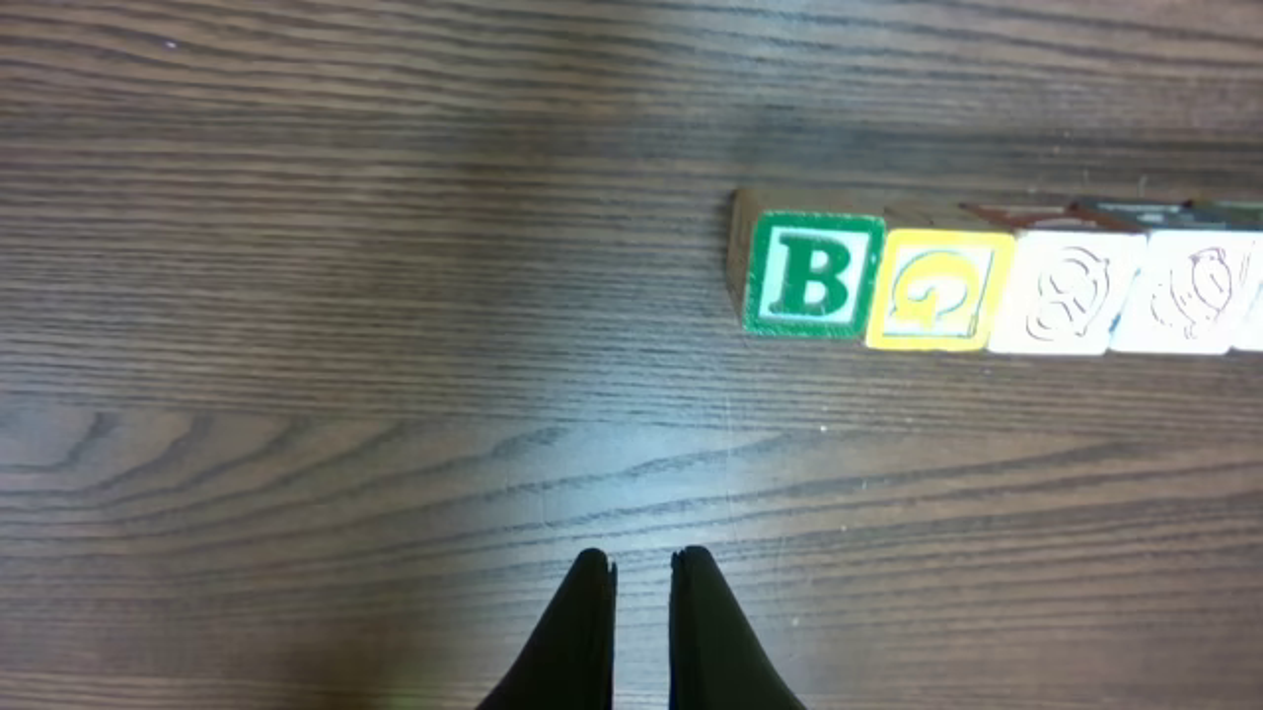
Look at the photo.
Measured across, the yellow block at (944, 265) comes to three centimetres.
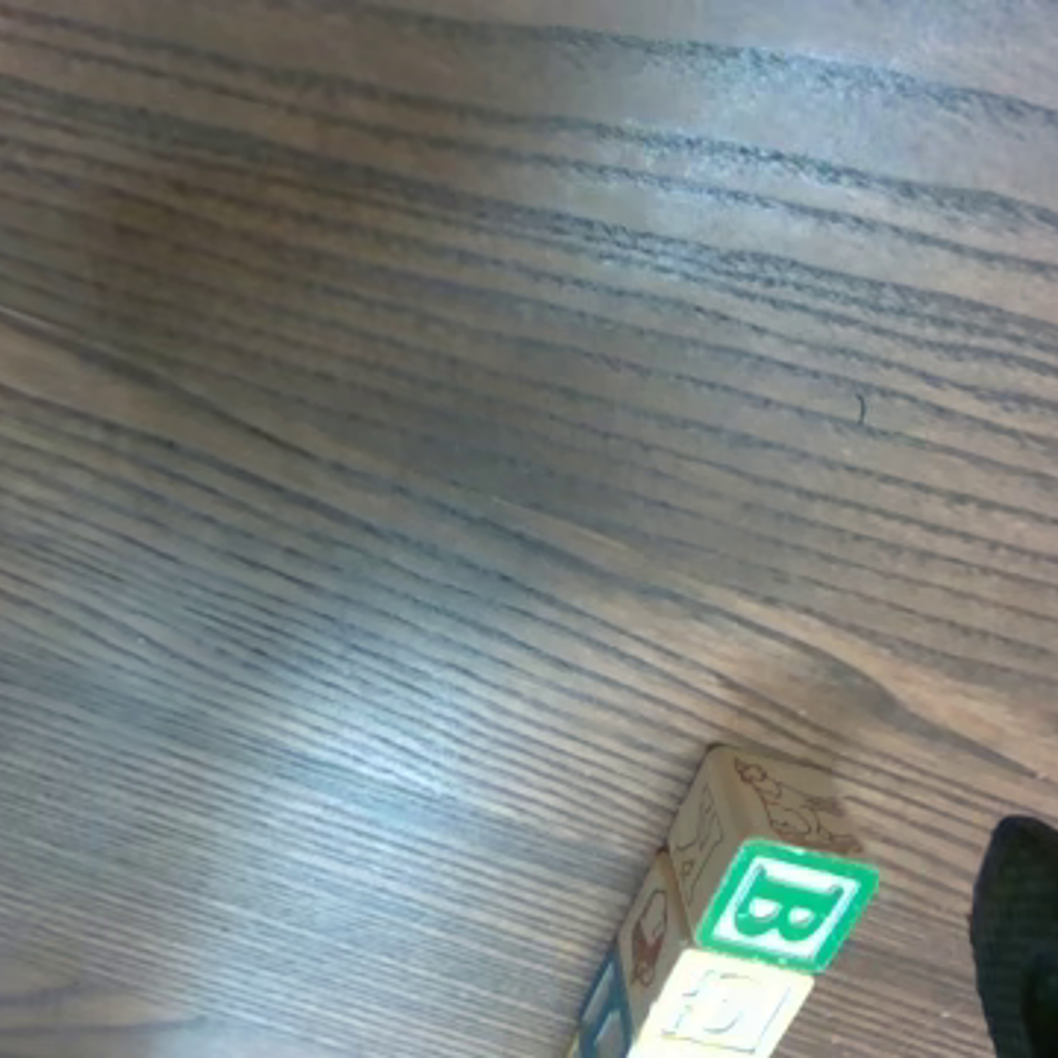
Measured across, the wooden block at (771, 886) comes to four centimetres.
